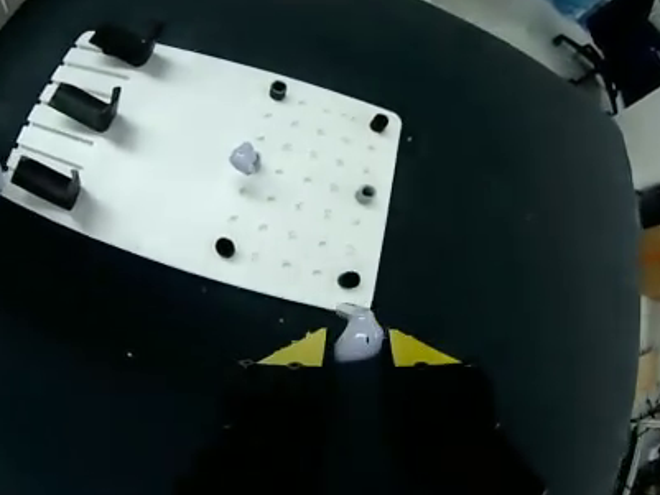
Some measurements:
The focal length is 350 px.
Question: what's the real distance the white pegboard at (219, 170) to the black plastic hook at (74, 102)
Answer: 0.121 m

